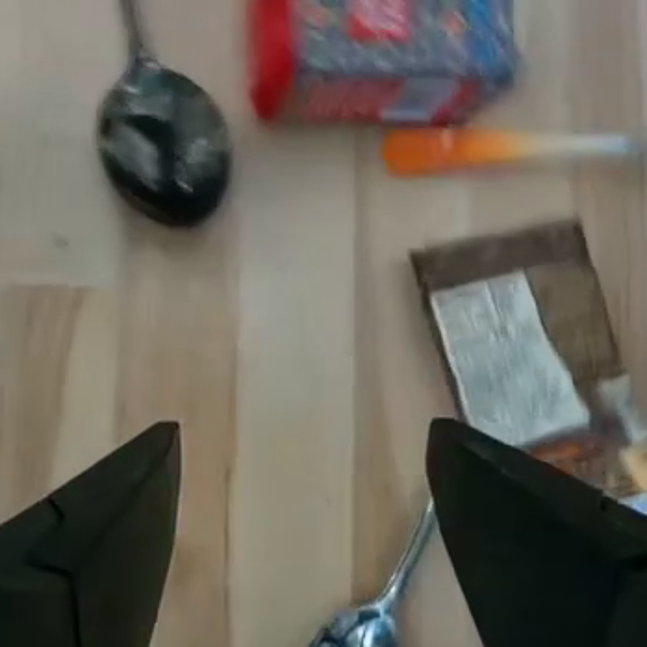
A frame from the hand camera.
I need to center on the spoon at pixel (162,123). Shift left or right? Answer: The spoon at pixel (162,123)? left.
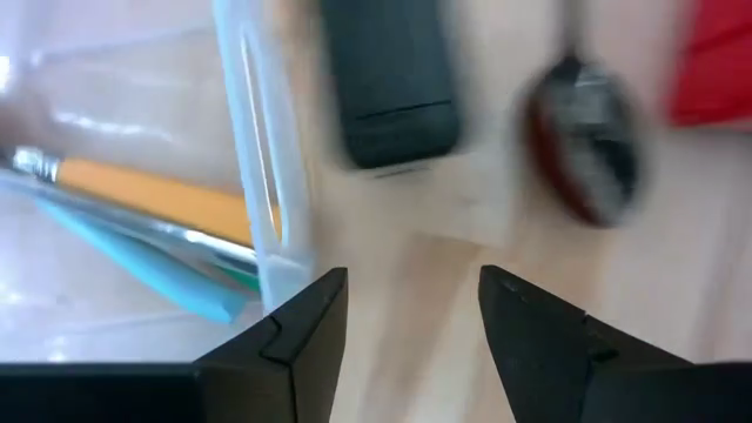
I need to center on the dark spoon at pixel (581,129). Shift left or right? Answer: The dark spoon at pixel (581,129)? right.
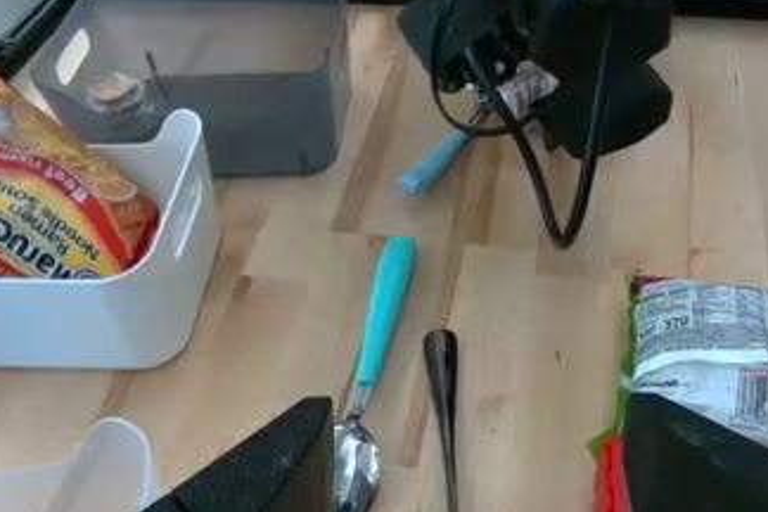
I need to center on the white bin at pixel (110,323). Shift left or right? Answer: The white bin at pixel (110,323)? left.
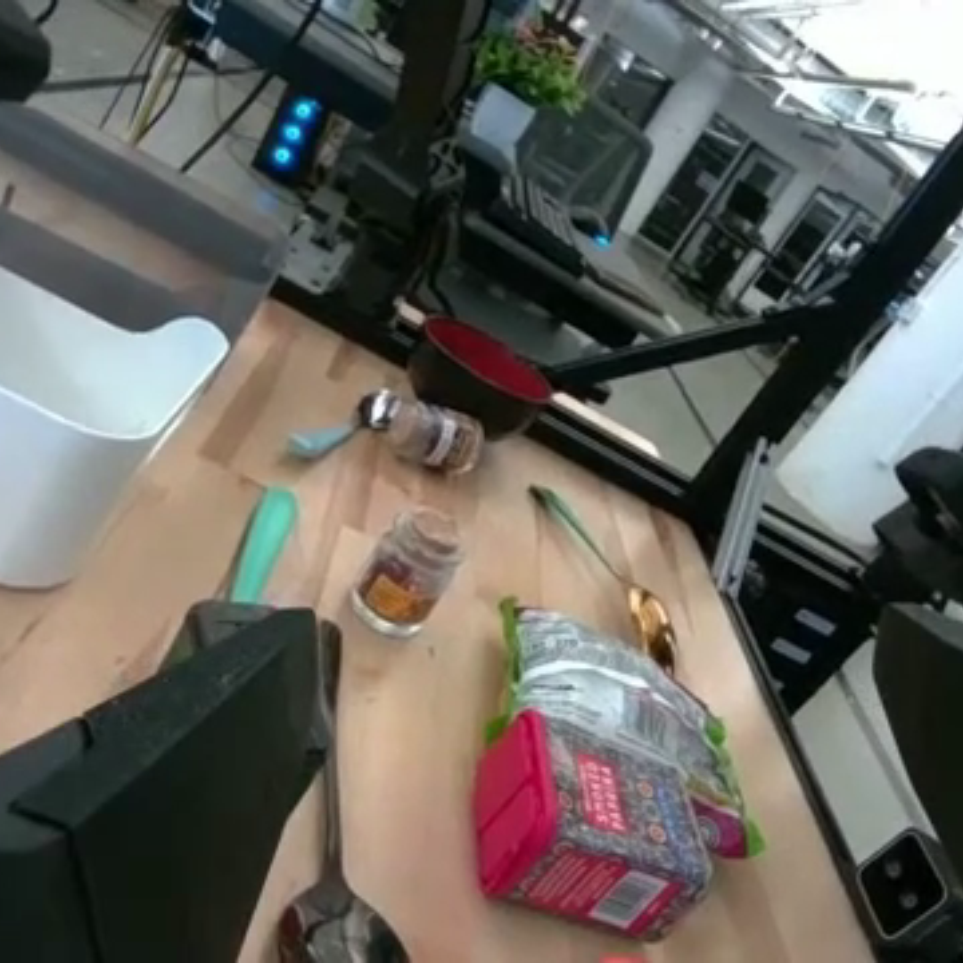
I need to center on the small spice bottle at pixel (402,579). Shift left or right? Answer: The small spice bottle at pixel (402,579)? left.
